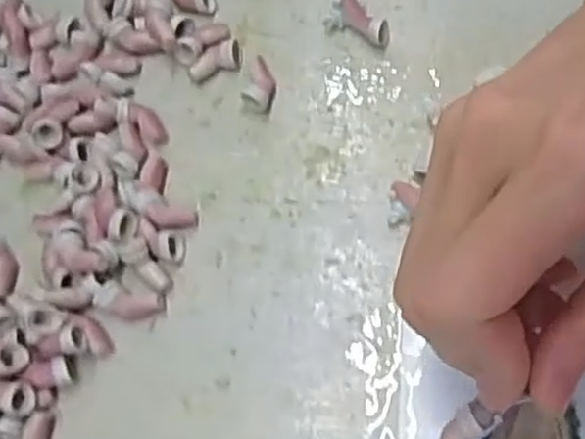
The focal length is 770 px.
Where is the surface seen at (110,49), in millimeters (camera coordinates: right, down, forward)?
(-63, -60, 298)

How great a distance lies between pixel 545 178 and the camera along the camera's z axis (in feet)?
0.505

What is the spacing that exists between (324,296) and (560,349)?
0.089 metres

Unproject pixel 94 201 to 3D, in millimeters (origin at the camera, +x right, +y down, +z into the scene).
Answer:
(-63, -5, 269)

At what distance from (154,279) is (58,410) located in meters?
0.050

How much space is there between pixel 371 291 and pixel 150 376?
0.075 metres

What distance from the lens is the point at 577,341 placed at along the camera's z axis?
0.182m

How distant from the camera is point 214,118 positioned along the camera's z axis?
28.6 centimetres

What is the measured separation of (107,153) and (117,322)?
5.8 cm

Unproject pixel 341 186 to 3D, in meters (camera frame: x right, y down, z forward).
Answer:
(0.018, -0.011, 0.266)

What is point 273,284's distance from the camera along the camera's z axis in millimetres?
257

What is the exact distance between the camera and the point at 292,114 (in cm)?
28.0

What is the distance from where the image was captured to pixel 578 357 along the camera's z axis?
183 mm

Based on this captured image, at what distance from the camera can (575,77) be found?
16.8 centimetres

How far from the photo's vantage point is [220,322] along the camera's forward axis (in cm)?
25.5

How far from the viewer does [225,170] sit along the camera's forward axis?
27.6cm

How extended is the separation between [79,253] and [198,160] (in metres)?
0.051

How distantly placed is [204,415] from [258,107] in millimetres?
109
